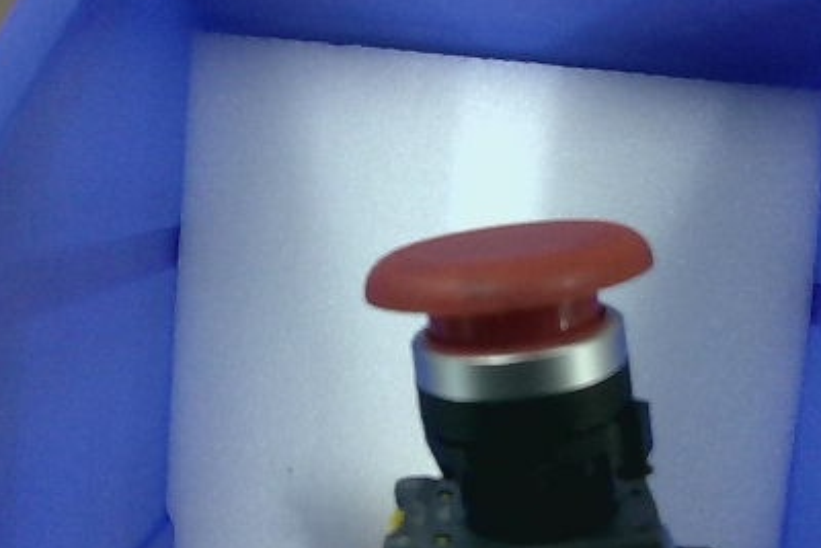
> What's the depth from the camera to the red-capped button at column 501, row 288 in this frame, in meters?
about 0.131 m
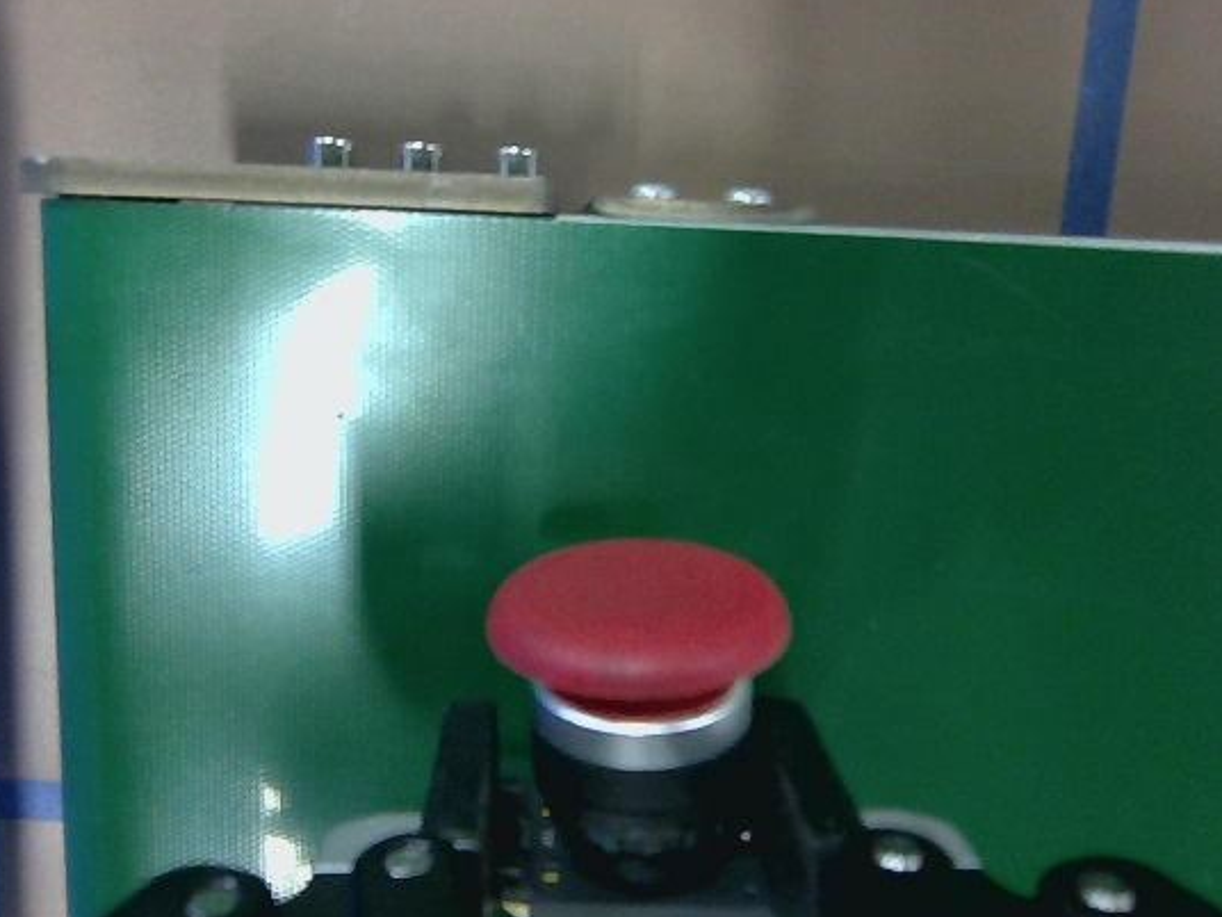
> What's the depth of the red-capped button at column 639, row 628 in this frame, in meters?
about 0.137 m
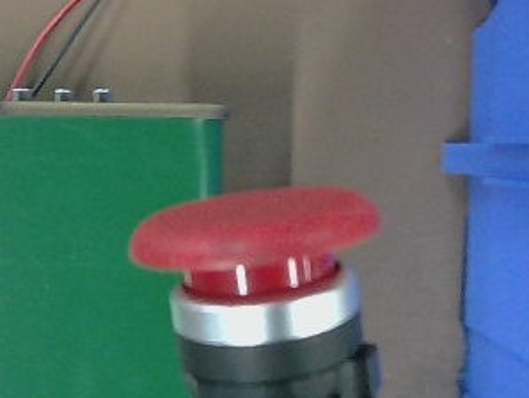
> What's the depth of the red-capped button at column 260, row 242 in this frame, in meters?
about 0.131 m
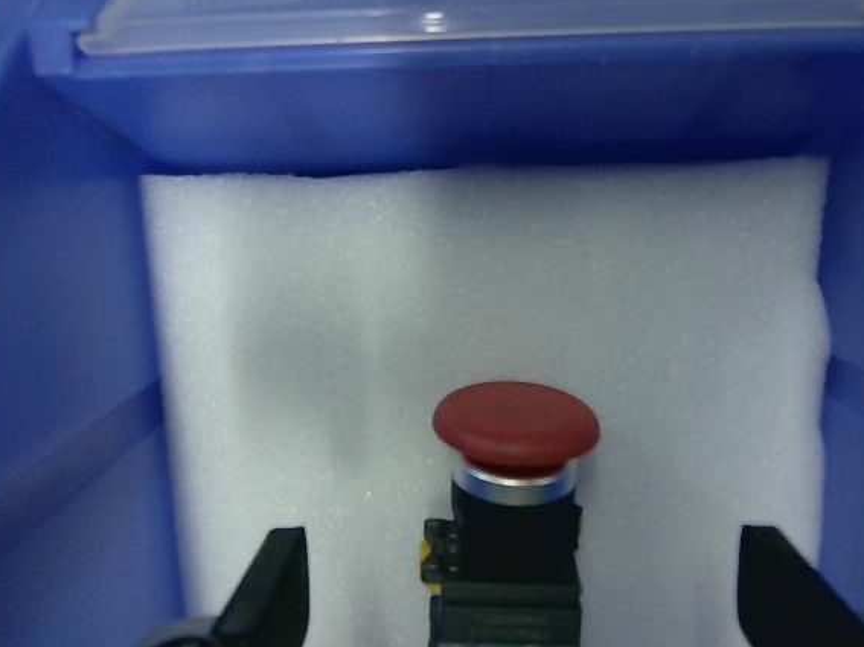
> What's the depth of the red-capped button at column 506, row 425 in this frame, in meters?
about 0.157 m
